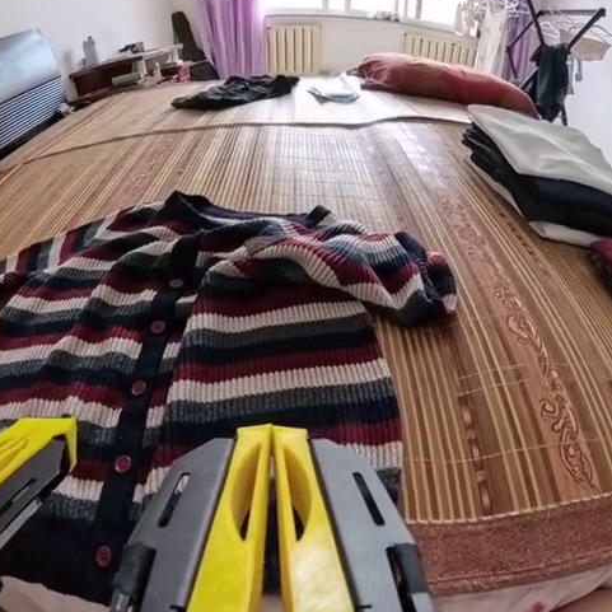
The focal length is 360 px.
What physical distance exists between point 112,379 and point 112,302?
12.9 centimetres

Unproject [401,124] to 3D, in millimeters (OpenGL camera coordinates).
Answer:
(288, 554, -1012)

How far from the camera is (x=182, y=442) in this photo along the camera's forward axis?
31.2 centimetres

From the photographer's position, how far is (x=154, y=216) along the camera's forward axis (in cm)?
61.4

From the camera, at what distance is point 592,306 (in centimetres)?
46.1

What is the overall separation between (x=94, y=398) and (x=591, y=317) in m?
0.670

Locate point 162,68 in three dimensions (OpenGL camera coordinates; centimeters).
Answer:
(-109.3, 199.2, -248.4)

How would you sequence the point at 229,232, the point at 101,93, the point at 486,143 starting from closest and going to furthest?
the point at 229,232 → the point at 486,143 → the point at 101,93

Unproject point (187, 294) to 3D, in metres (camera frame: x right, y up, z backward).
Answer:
(-0.160, 0.019, -0.472)

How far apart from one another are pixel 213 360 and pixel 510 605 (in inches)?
15.57

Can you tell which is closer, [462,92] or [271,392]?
[271,392]

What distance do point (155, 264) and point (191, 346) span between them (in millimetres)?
178

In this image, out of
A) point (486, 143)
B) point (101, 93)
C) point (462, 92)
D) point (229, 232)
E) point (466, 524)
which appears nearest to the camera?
point (466, 524)

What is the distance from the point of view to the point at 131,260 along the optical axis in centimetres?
48.8

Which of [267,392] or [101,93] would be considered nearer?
[267,392]

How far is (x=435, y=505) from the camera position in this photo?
28.8 centimetres

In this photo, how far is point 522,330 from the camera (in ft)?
1.356

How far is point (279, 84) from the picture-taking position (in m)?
1.486

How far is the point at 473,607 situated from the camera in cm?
22.1

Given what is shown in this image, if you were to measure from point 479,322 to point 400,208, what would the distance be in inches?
12.34

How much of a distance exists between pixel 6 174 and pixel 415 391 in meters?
1.459

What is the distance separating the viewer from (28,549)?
0.727 feet

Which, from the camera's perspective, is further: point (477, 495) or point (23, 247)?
point (23, 247)
